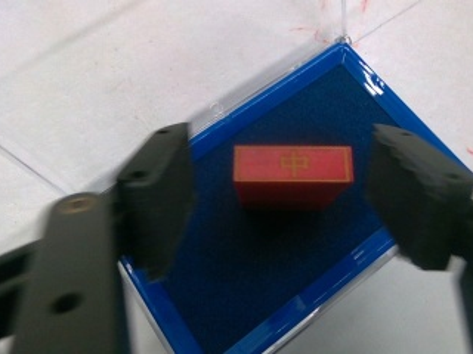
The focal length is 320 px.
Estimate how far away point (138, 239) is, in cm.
7.6
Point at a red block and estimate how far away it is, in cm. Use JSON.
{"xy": [293, 176], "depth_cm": 8.9}
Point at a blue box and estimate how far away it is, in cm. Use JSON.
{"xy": [271, 272], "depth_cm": 12.1}
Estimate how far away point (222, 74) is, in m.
0.161
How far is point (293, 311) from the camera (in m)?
0.116
